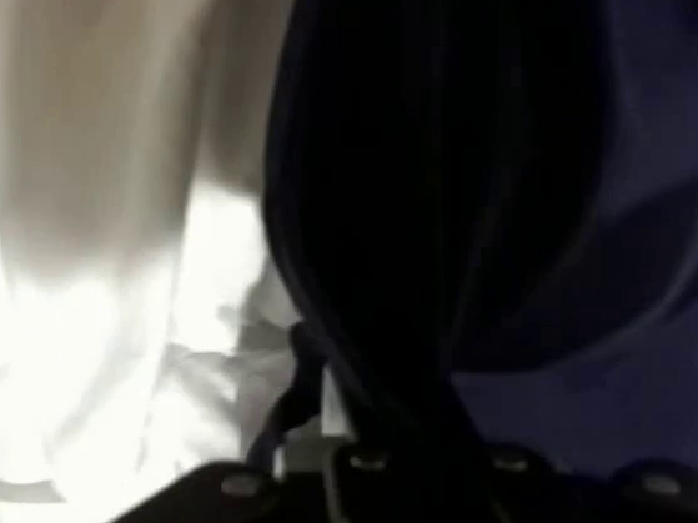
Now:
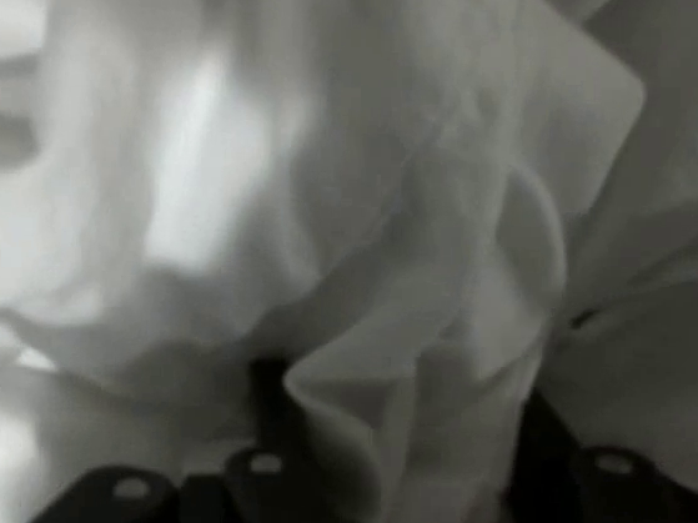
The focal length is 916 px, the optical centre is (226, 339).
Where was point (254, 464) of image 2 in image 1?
on the gripper
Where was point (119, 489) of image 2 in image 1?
on the gripper
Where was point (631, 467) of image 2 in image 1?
on the gripper
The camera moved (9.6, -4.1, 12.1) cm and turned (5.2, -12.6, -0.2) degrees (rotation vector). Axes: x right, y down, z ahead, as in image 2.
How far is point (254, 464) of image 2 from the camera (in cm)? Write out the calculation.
In image 1: it moves with the camera, so can't triangulate
Depth by eye ≈ 12.7 cm
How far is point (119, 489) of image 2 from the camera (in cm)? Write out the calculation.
In image 1: it moves with the camera, so can't triangulate
Depth by eye ≈ 11.9 cm
